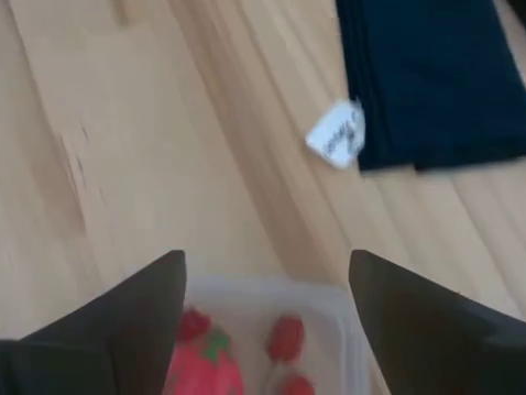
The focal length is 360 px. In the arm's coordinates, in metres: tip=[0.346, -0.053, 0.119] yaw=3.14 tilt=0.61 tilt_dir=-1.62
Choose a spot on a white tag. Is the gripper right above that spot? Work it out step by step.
White tag: pixel (336, 134)
Where the gripper would land: (249, 278)
Error right in the picture ≈ 0.065 m
Error up in the picture ≈ 0.102 m
Picture right, in the arm's axes = (cos(yaw), sin(yaw)) = (cos(3.14), sin(3.14)) = (-1.000, 0.002)
Picture up, in the arm's axes = (-sin(yaw), cos(yaw)) = (-0.002, -1.000)
Move = error right × picture right + error up × picture up = 0.065 × (-1.000, 0.002) + 0.102 × (-0.002, -1.000) = (-0.065, -0.102) m
Target = tip + move = (0.346, -0.053) + (-0.065, -0.102) = (0.281, -0.155) m
Distance to move = √((-0.065)² + (-0.102)²) = 0.121 m
Lined up (within 0.02 m)? 0.121 ≥ 0.02, so no
